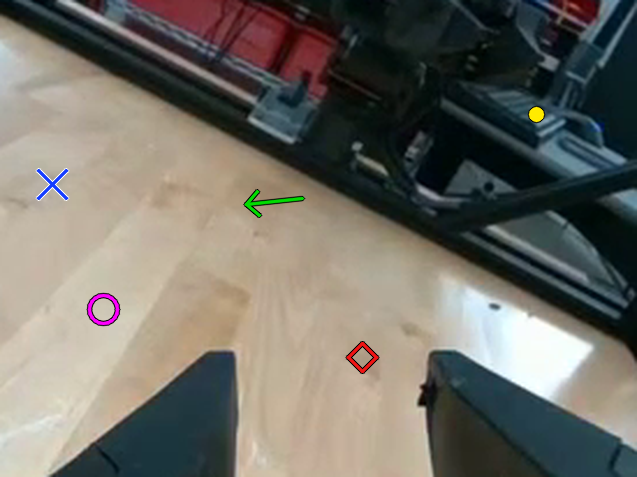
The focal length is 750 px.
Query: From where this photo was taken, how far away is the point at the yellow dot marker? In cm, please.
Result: It's about 121.4 centimeters away.
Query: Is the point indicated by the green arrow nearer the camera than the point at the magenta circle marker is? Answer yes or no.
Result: No
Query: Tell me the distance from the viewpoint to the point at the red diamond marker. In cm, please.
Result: It's 47.7 centimeters away.
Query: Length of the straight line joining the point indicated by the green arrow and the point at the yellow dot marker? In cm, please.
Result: About 75.0 centimeters, straight-line.
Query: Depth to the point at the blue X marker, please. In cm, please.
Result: It's about 46.8 centimeters away.
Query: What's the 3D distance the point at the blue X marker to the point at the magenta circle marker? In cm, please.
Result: Around 12.6 centimeters, point to point.
